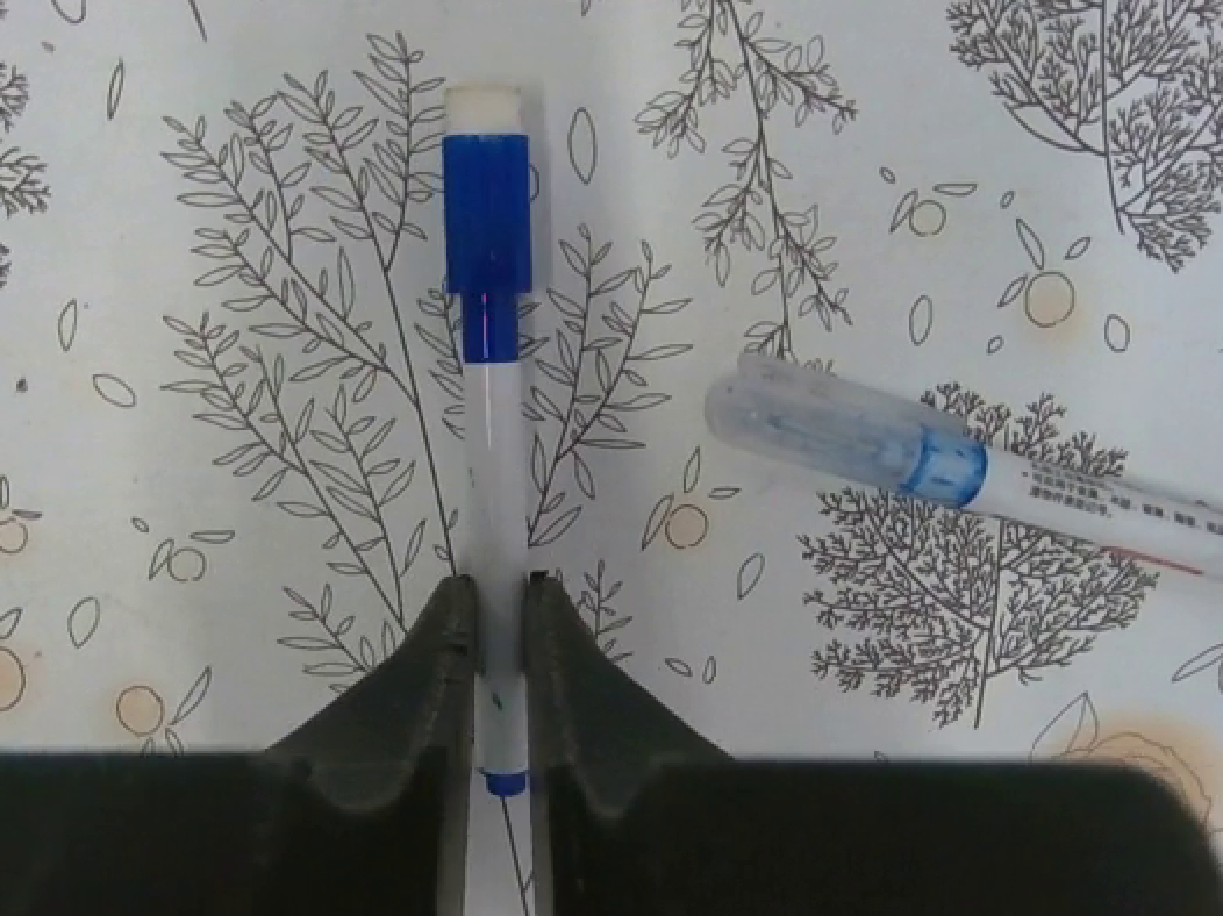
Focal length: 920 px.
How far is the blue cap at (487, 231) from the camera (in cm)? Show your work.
Real span: about 3.3 cm
Edge pixels: (485, 136), (492, 361)
Span in the image = sqrt((492 - 485)^2 + (361 - 136)^2) = 225 px
Depth = focal length * real span / span in the image = 920 * 3.3 / 225 = 13.5 cm
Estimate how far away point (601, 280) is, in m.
0.147
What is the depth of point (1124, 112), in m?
0.149
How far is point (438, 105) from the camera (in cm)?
14.2
